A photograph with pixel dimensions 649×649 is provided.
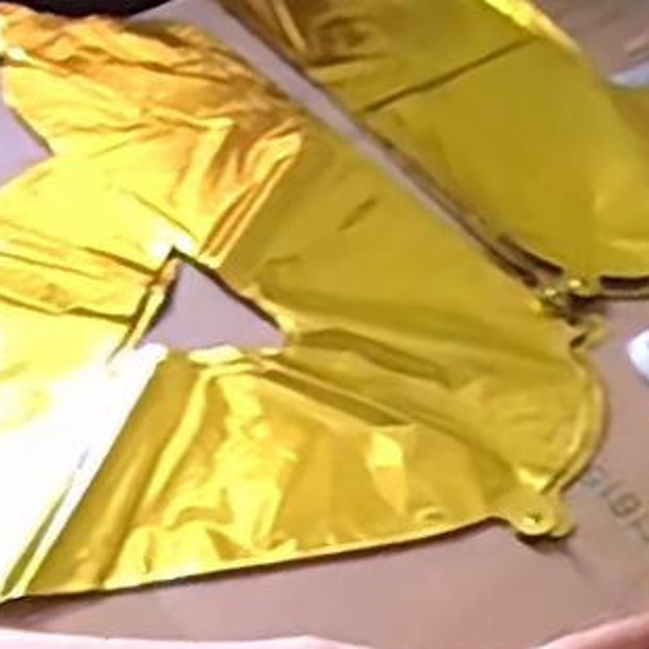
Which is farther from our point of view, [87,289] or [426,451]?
[87,289]

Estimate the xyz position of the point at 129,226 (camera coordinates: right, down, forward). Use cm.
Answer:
(-8.9, -4.5, 58.1)

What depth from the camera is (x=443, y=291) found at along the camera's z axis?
556mm

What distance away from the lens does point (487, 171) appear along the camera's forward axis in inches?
24.66

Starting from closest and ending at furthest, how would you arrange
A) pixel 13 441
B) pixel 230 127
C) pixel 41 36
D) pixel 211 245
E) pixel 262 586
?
pixel 262 586
pixel 13 441
pixel 211 245
pixel 230 127
pixel 41 36

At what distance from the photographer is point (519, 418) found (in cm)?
50.7

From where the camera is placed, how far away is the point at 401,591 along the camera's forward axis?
45.8 centimetres

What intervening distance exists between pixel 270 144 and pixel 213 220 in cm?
5.9

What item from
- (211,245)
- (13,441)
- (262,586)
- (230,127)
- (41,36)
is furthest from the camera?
(41,36)

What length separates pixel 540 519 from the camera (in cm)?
47.0

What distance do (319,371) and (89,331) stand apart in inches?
4.00

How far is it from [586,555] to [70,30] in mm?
426

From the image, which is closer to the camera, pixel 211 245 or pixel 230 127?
pixel 211 245

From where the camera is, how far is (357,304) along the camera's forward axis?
0.554 m

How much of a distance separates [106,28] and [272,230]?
0.210 metres

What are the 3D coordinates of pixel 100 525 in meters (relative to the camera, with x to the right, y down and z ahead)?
(-0.085, 0.076, 0.473)

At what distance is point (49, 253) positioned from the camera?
576 mm

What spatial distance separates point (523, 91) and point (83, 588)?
349 mm

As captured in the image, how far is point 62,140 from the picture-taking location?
25.05 inches

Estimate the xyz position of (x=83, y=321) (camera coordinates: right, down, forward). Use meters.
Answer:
(-0.105, -0.001, 0.547)

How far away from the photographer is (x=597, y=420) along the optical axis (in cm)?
51.0

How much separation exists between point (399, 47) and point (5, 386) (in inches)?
12.67

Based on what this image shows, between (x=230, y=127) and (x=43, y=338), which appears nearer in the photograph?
(x=43, y=338)
